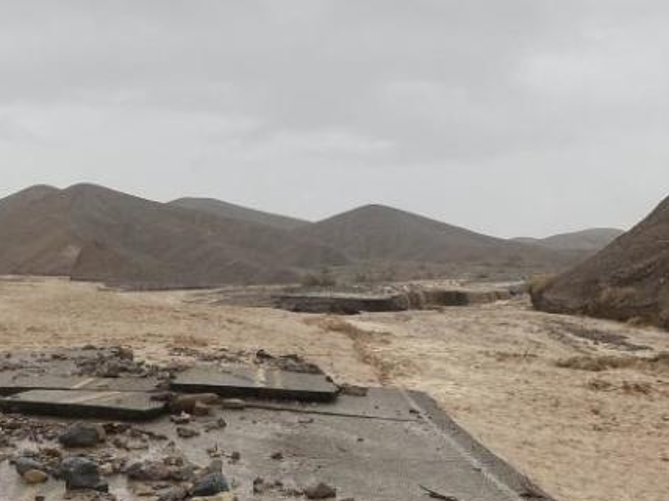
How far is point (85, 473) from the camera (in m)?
6.586
